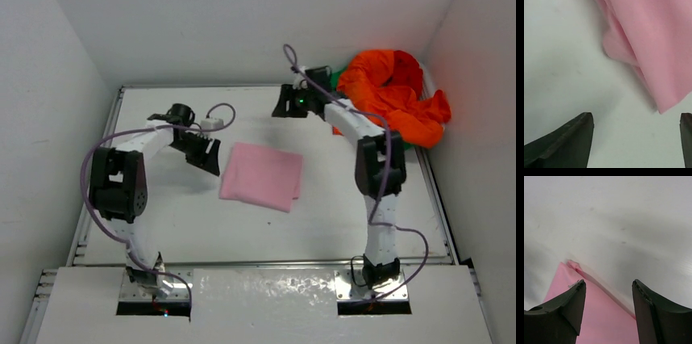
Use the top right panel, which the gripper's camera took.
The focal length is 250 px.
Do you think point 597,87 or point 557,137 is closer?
point 557,137

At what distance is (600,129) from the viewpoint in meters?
0.22

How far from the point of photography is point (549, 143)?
10.0 cm

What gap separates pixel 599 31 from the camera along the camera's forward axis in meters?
0.19

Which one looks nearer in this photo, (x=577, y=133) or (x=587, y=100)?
(x=577, y=133)

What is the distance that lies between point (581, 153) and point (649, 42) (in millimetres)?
110

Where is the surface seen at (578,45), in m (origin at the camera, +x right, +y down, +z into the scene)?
(-0.021, -0.029, 0.192)

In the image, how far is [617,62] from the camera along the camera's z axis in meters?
0.21

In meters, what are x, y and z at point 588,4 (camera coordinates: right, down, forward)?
(-0.013, -0.057, 0.184)

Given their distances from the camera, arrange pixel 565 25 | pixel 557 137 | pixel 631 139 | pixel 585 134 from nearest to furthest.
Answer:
pixel 557 137, pixel 585 134, pixel 565 25, pixel 631 139

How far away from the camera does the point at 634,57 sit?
19.7 centimetres

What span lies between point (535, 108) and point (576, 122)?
0.254 ft

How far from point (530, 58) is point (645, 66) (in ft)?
0.28

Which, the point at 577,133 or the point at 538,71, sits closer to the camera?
the point at 577,133

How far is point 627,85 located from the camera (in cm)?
21.7

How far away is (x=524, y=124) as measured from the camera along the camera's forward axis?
0.20 meters

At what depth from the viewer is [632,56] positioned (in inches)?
7.73

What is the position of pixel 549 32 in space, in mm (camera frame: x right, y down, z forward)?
(-40, -36, 182)

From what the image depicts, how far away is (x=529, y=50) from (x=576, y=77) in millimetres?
39

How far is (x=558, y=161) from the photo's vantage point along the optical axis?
0.09m

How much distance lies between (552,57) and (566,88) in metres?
0.03

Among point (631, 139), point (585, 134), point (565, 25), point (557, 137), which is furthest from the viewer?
point (631, 139)

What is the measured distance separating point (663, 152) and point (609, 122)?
7.8 centimetres
